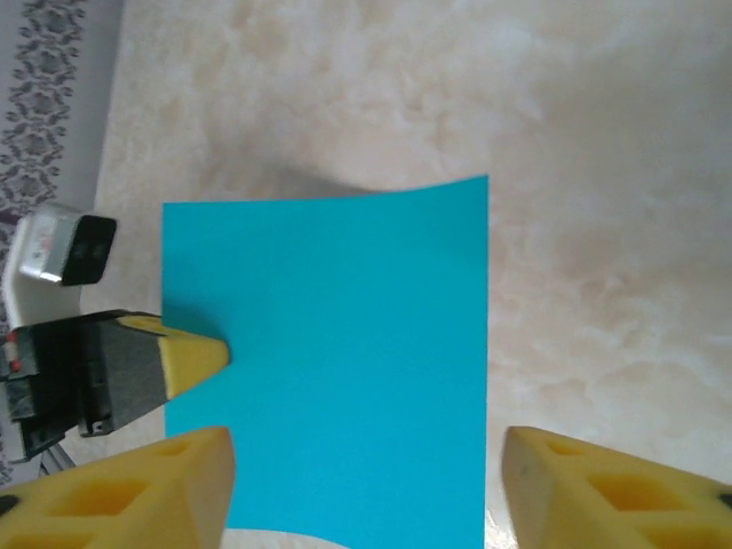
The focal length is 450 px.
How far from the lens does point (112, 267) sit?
55.5 centimetres

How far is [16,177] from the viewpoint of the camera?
2.041ft

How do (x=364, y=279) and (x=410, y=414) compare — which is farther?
(x=364, y=279)

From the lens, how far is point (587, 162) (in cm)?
18.3

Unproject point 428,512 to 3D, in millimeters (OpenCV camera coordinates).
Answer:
(30, 111, 213)

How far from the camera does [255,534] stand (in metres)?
0.301

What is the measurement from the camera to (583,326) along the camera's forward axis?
0.177 m

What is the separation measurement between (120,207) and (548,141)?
0.532m

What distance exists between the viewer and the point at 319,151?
0.301 m

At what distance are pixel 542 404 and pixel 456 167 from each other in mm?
118

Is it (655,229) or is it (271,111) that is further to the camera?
(271,111)

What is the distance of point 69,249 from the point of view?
239mm

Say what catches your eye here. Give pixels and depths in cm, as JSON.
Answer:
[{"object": "sheet", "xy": [332, 355], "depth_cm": 25.0}]

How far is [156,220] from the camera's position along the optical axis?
1.562 feet

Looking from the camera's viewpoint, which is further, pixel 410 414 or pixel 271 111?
pixel 271 111

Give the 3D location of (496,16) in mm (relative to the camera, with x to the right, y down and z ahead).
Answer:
(64, -129, 219)

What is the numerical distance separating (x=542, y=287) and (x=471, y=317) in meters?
0.035

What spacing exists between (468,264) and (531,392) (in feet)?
0.209
